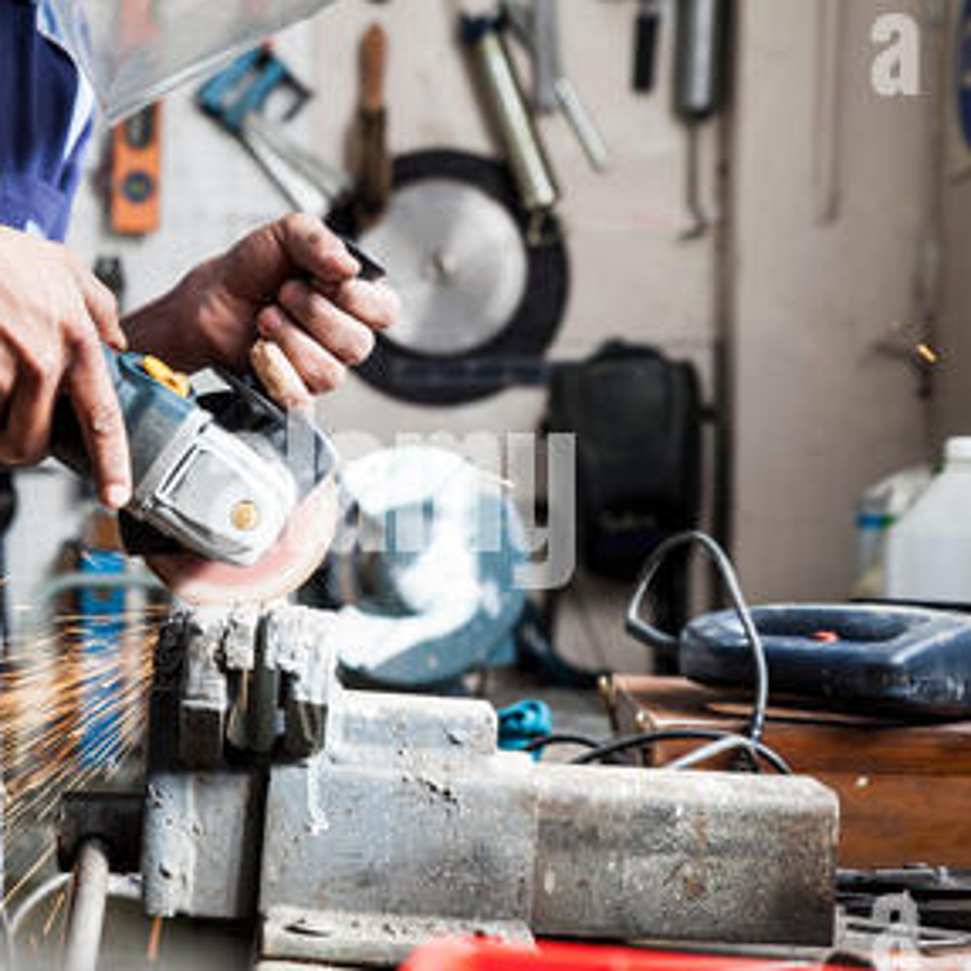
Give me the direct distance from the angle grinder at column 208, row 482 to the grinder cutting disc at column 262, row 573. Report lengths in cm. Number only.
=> 9.4
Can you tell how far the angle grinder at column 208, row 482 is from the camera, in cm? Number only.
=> 97.5
